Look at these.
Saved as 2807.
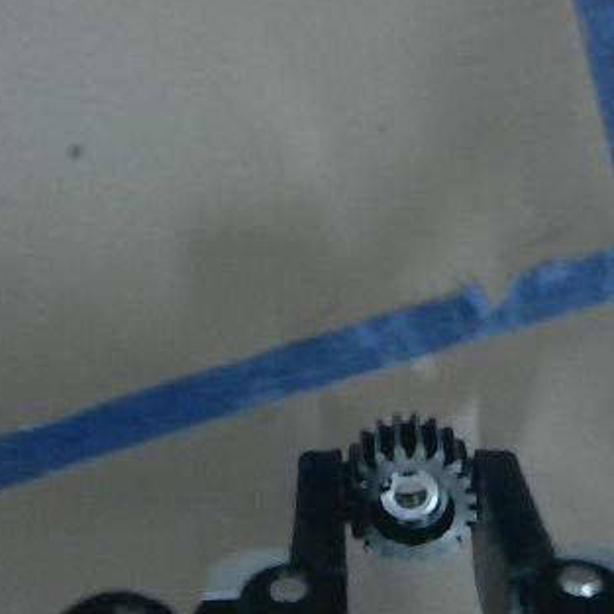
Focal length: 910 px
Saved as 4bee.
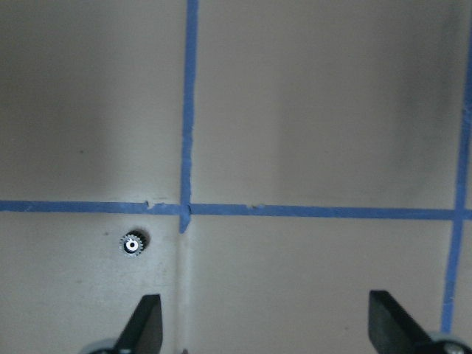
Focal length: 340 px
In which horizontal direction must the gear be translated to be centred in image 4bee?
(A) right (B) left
A

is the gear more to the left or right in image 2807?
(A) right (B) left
A

